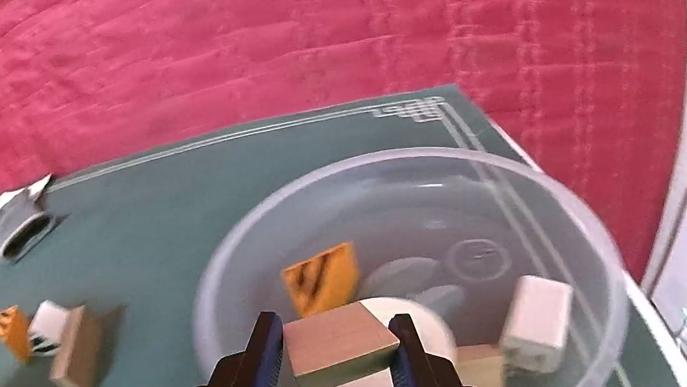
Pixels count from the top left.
[request] Find the true width of the wooden plank block at x=339, y=345. In m, please. No need to be exact.
[reply] 0.03 m
